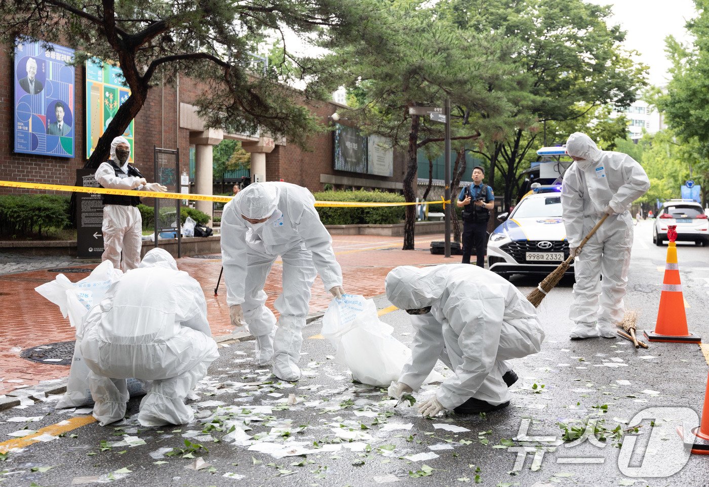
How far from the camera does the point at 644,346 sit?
6.61 m

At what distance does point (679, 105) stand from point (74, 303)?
28.5 m

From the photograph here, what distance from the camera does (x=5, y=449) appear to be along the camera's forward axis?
152 inches

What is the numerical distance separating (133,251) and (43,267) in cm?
511

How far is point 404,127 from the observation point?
2367 centimetres

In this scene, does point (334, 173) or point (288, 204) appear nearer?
point (288, 204)

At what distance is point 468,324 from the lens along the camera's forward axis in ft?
13.5

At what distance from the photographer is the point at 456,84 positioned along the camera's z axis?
58.7 ft

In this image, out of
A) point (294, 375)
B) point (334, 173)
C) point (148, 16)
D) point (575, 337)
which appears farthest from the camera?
point (334, 173)

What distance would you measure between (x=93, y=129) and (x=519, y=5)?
58.3 feet

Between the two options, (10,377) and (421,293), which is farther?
(10,377)

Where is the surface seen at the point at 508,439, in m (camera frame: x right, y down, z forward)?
(0.84, 1.07, 3.99)

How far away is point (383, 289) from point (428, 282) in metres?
6.78

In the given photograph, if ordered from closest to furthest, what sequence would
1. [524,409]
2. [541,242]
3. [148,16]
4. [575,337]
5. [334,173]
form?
1. [524,409]
2. [575,337]
3. [541,242]
4. [148,16]
5. [334,173]

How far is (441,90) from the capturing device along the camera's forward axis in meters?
19.5

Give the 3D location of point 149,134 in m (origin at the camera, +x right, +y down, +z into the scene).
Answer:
(-6.16, -3.28, 21.95)

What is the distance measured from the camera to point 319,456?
3.74m

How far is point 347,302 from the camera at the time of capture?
526 centimetres

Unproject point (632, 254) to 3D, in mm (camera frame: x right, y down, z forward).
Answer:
(7278, 299, 19141)

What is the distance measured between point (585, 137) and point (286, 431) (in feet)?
14.9

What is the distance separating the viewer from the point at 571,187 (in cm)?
742

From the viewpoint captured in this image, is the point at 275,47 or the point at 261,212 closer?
the point at 261,212

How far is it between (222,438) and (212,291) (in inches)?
264
